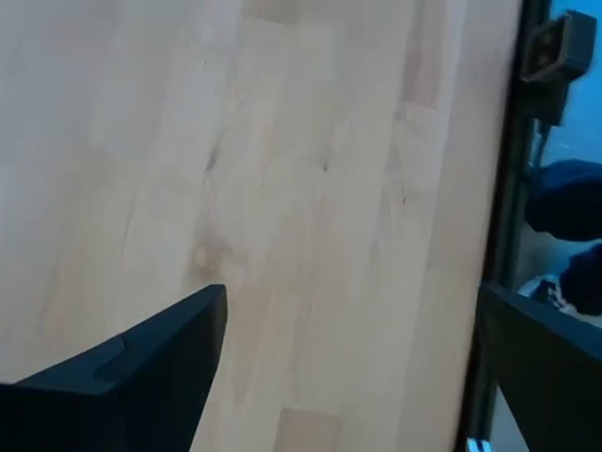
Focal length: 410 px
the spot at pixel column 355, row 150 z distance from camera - 33.2 centimeters
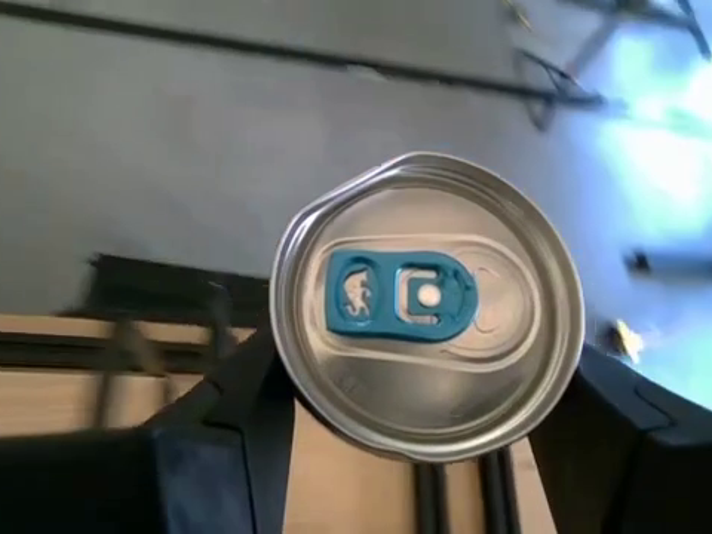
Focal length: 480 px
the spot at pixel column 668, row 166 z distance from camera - 198.0 centimeters
